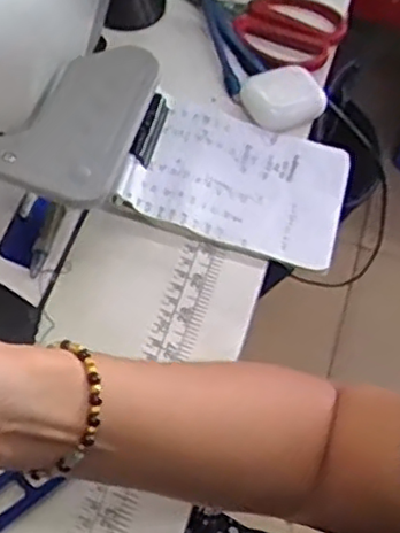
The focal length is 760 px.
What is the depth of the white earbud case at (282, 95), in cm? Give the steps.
Endpoints: (247, 115), (321, 85)
Physical size ≈ 5.6 cm
Size in pixels = √((321 − 247)² + (115 − 85)²) = 80 px
Depth = focal length × physical size ÷ size in pixels = 760 × 5.6 ÷ 80 = 53.2 cm
